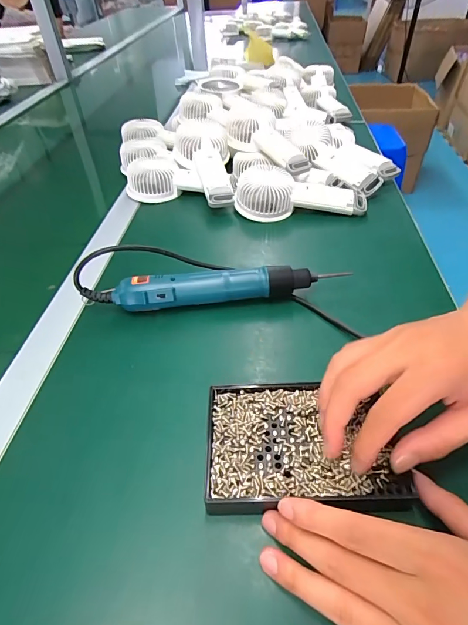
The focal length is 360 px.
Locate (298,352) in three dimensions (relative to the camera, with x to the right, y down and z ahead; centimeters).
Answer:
(6.5, 4.1, 36.3)

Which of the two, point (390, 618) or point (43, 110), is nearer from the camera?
point (390, 618)

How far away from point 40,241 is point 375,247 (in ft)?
4.066

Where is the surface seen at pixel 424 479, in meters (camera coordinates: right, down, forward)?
(0.127, 0.110, 0.239)

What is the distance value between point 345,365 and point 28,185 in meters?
1.257

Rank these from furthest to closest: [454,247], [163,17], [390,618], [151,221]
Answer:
[163,17] → [454,247] → [151,221] → [390,618]

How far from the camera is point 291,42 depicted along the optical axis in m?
1.414

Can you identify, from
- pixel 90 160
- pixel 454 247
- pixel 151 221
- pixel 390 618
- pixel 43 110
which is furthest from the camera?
pixel 454 247

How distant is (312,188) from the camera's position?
0.502 m

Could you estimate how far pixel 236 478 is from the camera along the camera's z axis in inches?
9.68

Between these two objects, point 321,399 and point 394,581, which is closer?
point 394,581

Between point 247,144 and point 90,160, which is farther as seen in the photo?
point 90,160

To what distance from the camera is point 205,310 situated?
0.383 meters

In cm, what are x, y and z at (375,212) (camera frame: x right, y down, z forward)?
(19.9, -14.1, 50.8)

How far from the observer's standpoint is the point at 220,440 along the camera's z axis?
0.267 meters

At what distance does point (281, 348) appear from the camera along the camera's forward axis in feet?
1.202

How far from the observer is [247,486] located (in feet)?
0.794

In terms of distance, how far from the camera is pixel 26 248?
1.279 metres

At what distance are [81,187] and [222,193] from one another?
100.2 cm

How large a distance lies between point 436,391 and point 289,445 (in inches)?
4.21

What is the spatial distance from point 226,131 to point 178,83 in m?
0.613

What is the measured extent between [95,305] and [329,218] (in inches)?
13.11

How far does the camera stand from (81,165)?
4.153 ft
